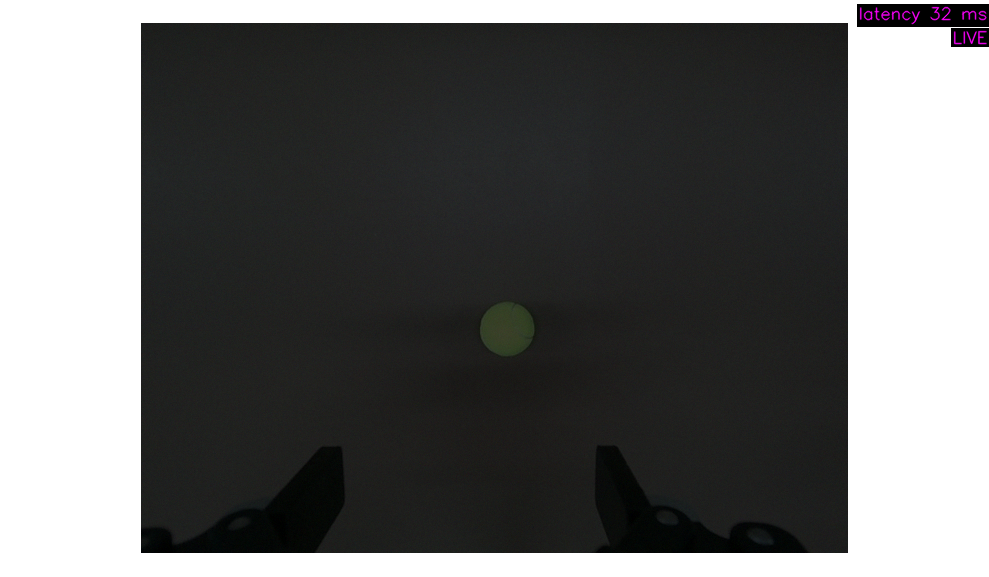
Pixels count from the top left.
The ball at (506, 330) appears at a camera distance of 0.486 meters.
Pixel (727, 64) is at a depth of 0.490 meters.
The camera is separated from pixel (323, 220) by 0.530 meters.
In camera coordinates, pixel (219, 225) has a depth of 0.534 meters.
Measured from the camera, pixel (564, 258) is 0.534 meters away.
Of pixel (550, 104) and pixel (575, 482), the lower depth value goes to pixel (550, 104).
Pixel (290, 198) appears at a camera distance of 0.526 meters.
